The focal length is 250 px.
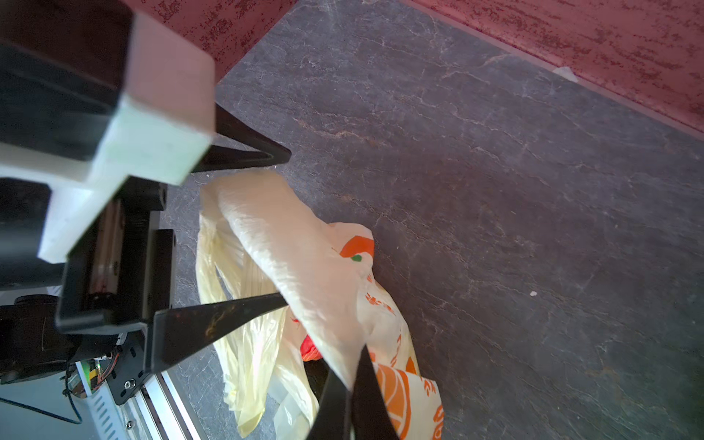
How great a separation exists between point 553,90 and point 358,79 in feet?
1.007

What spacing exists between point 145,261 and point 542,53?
0.555m

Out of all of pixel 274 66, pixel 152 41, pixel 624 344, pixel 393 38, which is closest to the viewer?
pixel 152 41

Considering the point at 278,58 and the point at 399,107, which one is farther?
the point at 278,58

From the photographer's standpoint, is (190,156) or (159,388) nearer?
(190,156)

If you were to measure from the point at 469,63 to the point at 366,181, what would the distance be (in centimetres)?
25.7

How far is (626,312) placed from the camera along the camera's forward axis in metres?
0.279

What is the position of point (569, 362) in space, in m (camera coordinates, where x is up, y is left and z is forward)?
(-0.157, -0.250, 0.277)

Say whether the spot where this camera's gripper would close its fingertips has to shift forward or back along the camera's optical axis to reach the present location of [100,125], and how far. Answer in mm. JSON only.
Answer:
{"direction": "back", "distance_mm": 40}

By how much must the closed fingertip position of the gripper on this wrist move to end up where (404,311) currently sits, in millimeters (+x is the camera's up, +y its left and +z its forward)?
(-72, -76, 234)

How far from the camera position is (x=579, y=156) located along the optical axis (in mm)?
336

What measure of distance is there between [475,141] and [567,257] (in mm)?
185

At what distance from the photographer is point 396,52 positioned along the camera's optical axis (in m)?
0.452

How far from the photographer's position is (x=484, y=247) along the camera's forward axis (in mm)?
329

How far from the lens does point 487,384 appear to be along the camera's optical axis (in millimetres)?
287

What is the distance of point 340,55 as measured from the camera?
47.9 centimetres

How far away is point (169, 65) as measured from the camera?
0.206 ft

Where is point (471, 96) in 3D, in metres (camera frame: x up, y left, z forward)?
(0.176, -0.198, 0.395)

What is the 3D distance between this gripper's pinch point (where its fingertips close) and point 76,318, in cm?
10.5

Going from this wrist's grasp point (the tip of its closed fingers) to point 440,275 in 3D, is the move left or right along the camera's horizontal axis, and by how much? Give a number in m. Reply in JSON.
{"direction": "right", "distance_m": 0.125}

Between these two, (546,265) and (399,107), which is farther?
(399,107)

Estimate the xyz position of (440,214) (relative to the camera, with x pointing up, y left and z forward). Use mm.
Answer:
(-1, -132, 354)

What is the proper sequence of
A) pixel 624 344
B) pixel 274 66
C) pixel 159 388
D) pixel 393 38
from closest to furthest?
pixel 624 344 < pixel 159 388 < pixel 393 38 < pixel 274 66

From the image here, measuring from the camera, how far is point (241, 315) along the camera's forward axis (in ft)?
0.411

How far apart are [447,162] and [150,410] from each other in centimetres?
55.6

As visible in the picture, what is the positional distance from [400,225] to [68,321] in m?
0.325

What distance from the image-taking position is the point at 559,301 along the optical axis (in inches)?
11.62
